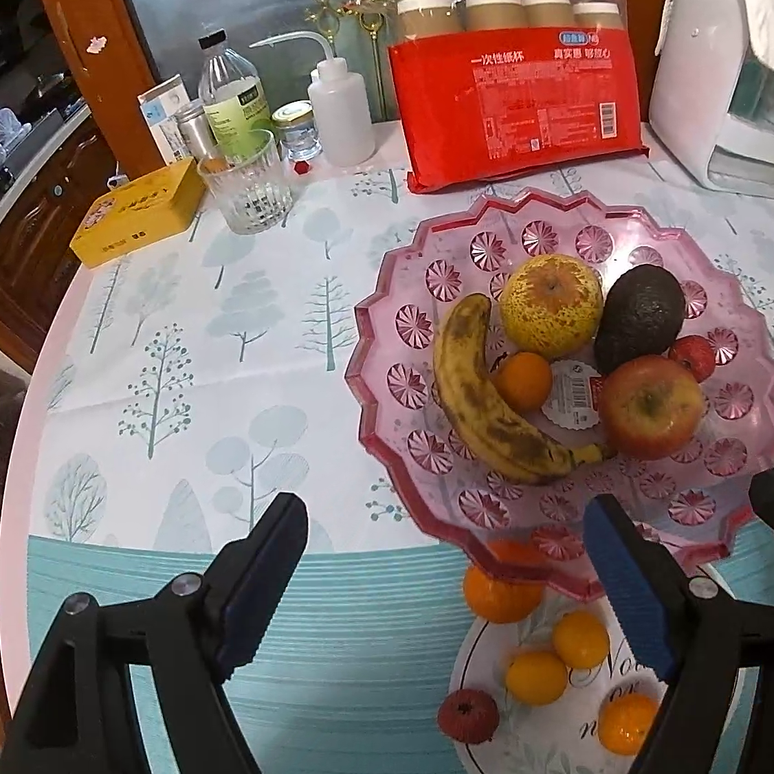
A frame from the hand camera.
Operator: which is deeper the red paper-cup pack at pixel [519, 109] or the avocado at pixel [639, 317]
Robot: the red paper-cup pack
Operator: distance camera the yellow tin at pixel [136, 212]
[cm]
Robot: 36.7 centimeters
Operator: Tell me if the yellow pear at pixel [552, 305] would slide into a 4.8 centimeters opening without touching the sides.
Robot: no
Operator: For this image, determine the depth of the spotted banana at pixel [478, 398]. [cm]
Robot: 23.5 centimeters
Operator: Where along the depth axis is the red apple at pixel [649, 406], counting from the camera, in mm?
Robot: 220 millimeters
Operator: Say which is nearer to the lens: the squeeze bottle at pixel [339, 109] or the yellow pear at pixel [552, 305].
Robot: the yellow pear
